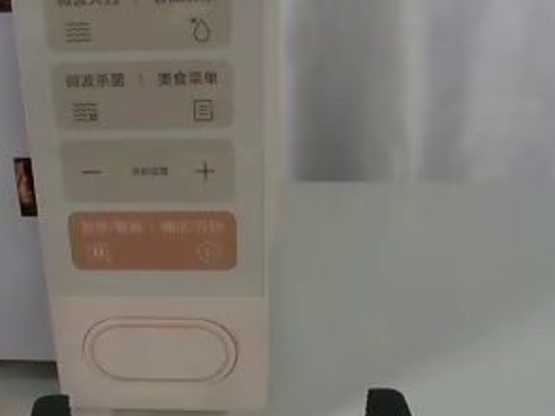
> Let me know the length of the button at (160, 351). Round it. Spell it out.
six centimetres
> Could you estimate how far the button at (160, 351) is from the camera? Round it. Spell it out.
twenty-eight centimetres
